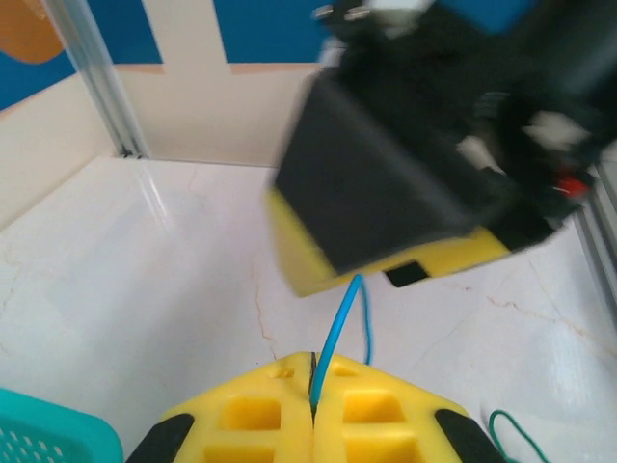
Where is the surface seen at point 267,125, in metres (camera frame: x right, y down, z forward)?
(-0.066, -0.166, 0.598)

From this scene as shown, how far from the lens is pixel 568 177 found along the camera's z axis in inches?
4.74

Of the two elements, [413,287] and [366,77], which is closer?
[366,77]

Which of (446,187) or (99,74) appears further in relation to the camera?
(99,74)

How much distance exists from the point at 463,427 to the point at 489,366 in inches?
10.93

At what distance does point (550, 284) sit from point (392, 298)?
0.484 feet

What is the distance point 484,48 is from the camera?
0.099 meters

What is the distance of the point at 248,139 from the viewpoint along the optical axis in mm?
625

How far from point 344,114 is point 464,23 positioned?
0.143 feet

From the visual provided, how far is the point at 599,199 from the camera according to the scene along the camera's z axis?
1.426ft

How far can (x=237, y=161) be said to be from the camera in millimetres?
663

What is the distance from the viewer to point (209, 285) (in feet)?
1.292

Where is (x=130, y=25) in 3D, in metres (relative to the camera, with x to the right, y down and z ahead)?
(-0.265, -0.304, 0.556)

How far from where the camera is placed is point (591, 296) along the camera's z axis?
0.337 m

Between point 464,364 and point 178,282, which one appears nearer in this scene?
point 464,364

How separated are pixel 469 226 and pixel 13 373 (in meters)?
0.415

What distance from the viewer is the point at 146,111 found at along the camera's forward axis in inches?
25.69
